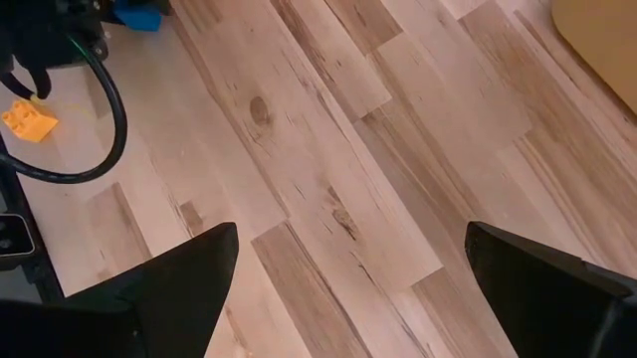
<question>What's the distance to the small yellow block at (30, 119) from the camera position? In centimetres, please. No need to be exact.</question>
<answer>32 centimeters.</answer>
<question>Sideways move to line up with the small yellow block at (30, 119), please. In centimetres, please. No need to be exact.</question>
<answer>Left by 30 centimeters.</answer>
